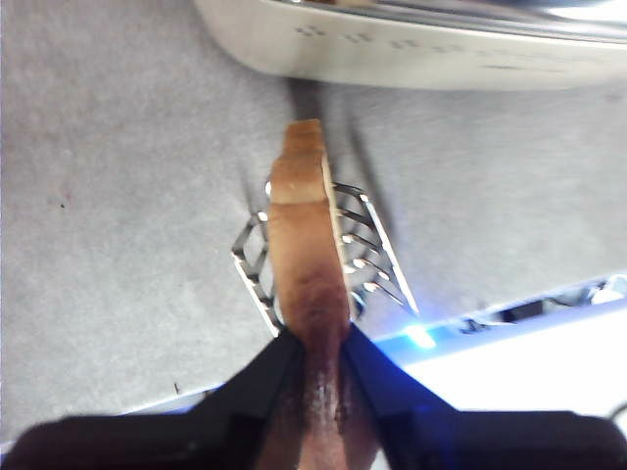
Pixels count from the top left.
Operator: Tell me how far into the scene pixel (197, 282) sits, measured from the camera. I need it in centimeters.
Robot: 28.6 cm
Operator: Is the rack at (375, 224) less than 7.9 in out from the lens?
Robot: no
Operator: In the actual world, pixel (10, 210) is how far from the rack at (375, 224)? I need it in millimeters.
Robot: 219 mm
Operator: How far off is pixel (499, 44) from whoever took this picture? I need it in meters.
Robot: 0.124 m
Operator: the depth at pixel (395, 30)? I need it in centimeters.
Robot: 11.7 cm
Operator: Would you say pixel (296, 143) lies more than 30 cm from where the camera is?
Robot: no
